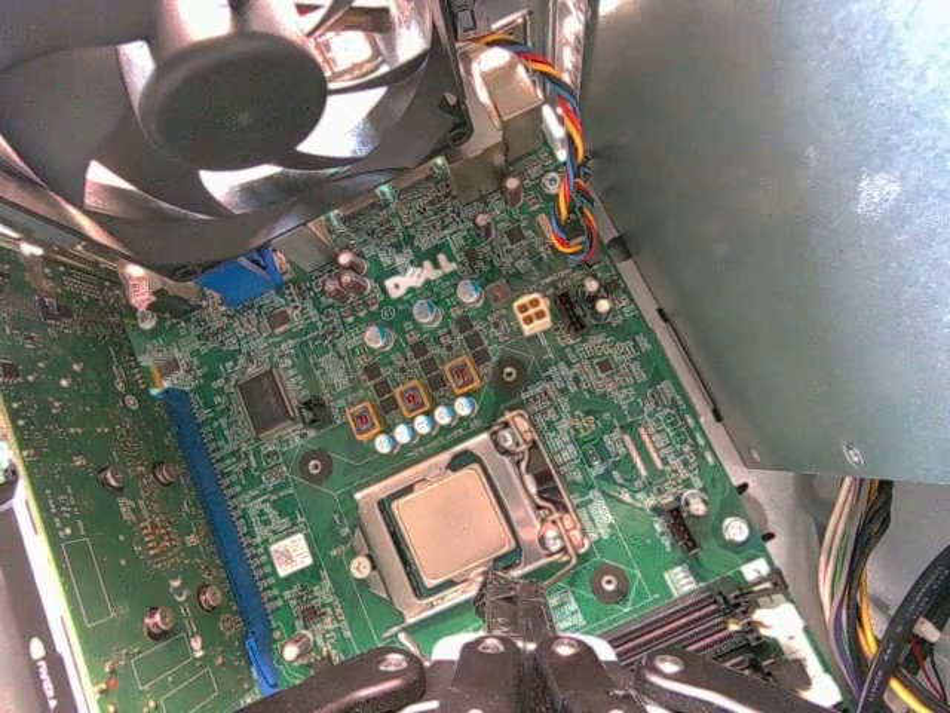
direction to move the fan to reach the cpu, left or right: right
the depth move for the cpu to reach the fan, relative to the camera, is closer
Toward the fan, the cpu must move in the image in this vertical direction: up.
